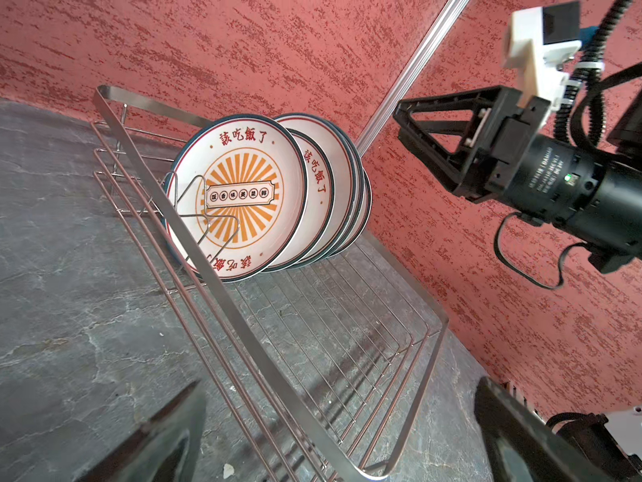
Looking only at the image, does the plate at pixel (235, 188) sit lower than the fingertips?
no
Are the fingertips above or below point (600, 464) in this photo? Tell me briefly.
The fingertips appear above point (600, 464) in the photo.
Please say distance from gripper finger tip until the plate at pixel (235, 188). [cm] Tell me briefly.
roughly 27.0 cm
